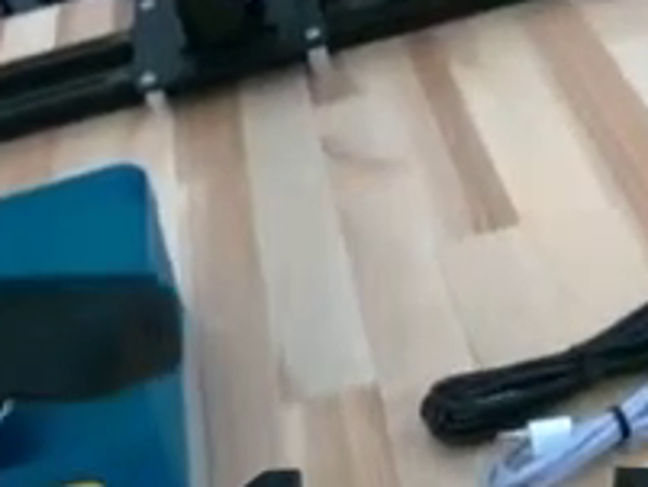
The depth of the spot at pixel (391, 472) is 16.6in.
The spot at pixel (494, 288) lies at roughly 19.4in from the camera.
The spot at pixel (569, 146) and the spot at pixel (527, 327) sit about 5.5in from each other.
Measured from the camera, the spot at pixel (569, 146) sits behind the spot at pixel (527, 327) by 3.9in.
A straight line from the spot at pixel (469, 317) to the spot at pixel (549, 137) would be 5.7in long.
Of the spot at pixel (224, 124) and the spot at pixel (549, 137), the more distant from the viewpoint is the spot at pixel (224, 124).
